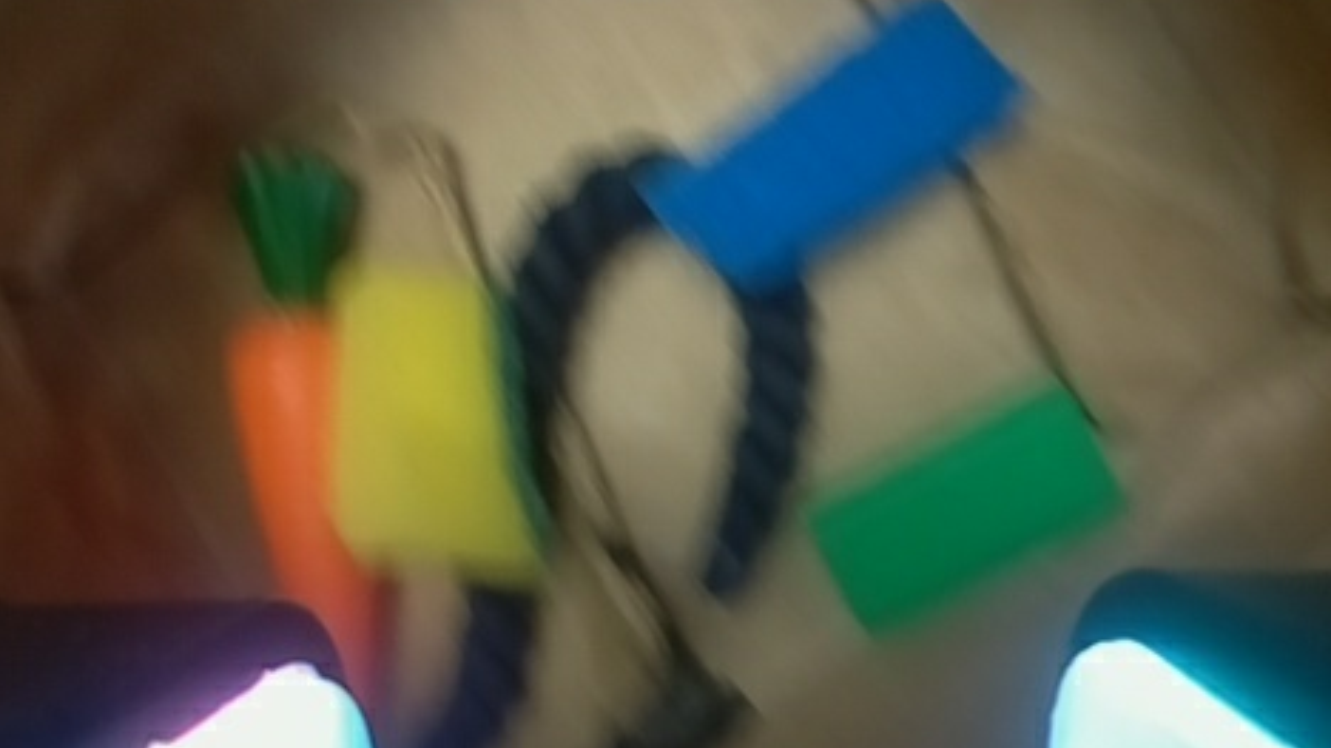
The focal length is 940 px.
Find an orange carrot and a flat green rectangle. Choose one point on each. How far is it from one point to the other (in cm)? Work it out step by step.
Orange carrot: pixel (282, 425), depth ≈ 18.6 cm
Flat green rectangle: pixel (965, 507), depth ≈ 19.5 cm
Difference in the image plane ≈ 14.0 cm
Depth difference = 19.5 - 18.6 = 0.9 cm
Total distance = √(difference in the image plane² + depth difference²) = √(14.0² + 0.9²) = 14.0 cm
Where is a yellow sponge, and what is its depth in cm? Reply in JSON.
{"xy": [430, 425], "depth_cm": 16.5}
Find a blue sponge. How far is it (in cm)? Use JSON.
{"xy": [829, 146], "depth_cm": 17.3}
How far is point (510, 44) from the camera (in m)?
0.20
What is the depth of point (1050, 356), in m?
0.20
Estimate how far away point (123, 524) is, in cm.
21.1
